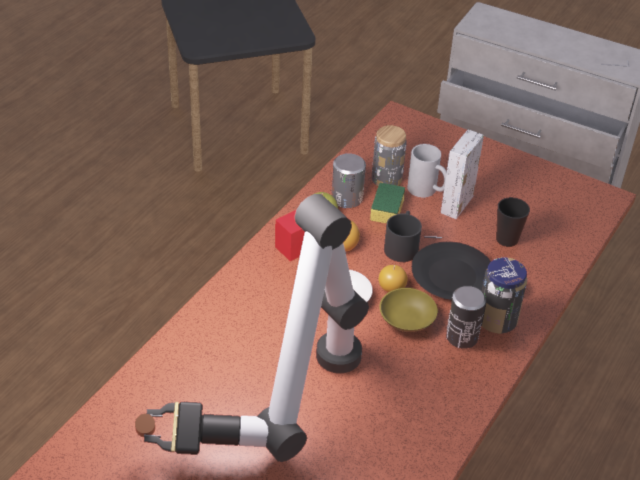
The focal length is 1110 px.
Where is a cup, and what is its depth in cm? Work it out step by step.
Location: (511, 220)
Endpoints: (511, 246), (514, 197)
Apparent size = √((514 − 511)² + (246 − 197)²) = 49 px
Physical size ≈ 11.0 cm
Distance from the camera = focal length × physical size / apparent size = 1110 × 11.0 / 49 = 249.2 cm
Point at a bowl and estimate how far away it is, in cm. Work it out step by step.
Location: (408, 309)
Endpoints: (380, 310), (436, 310)
Apparent size = 436 − 380 = 56 px
Physical size ≈ 11.7 cm
Distance from the camera = focal length × physical size / apparent size = 1110 × 11.7 / 56 = 231.9 cm
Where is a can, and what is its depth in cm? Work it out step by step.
Location: (465, 317)
Endpoints: (459, 347), (471, 287)
Apparent size = √((471 − 459)² + (347 − 287)²) = 61 px
Physical size ≈ 12.9 cm
Distance from the camera = focal length × physical size / apparent size = 1110 × 12.9 / 61 = 234.7 cm
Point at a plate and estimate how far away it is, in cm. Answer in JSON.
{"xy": [449, 268], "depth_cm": 242.2}
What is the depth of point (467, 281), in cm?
239.4
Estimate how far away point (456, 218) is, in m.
2.548
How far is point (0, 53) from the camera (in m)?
4.258
